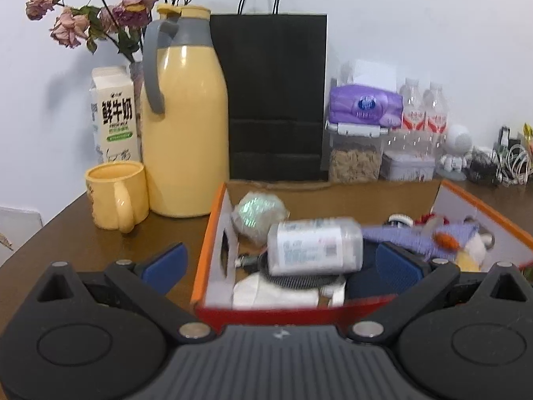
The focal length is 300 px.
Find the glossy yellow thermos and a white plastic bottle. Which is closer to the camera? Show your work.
Glossy yellow thermos: at (185, 128), depth: about 38.7 cm
White plastic bottle: at (314, 249), depth: about 24.0 cm
Depths: 24.0 < 38.7
Answer: white plastic bottle
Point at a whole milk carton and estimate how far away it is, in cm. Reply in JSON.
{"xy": [114, 116], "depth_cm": 44.8}
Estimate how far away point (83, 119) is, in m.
0.609
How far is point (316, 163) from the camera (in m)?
0.552
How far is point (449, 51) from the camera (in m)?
0.608
